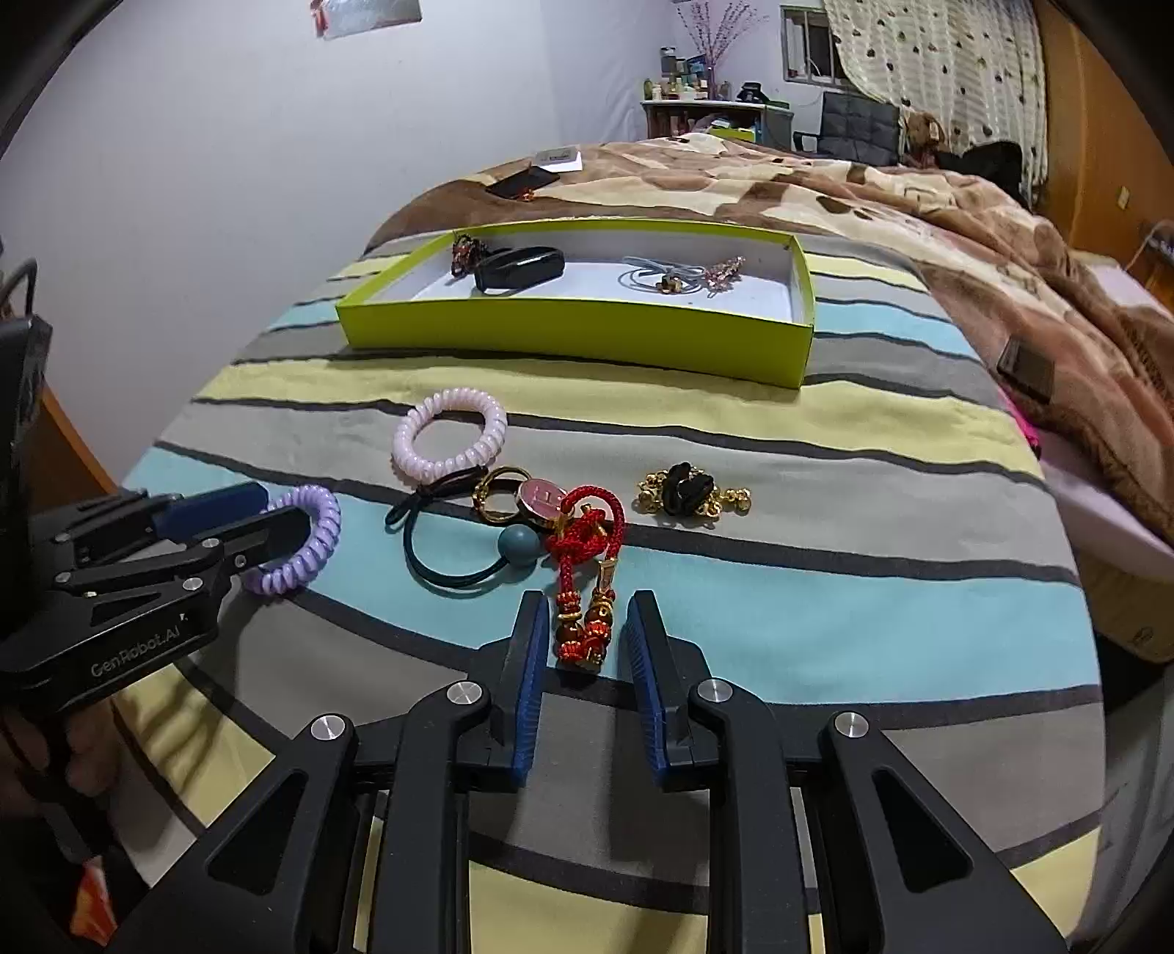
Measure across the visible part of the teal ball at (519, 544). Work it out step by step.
True span ≈ 1.4 cm
Edge pixels: (504, 529), (536, 561)
Span in pixels = √((536 - 504)² + (561 - 529)²) = 45 px
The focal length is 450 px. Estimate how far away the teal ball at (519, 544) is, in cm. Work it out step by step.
Distance from the camera = focal length · true span / span in pixels = 450 · 1.4 / 45 = 14.0 cm
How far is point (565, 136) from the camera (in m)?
1.652
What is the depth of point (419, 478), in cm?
16.9
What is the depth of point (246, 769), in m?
0.094
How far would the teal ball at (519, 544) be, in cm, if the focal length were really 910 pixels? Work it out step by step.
Distance from the camera = focal length · true span / span in pixels = 910 · 1.4 / 45 = 28.3 cm
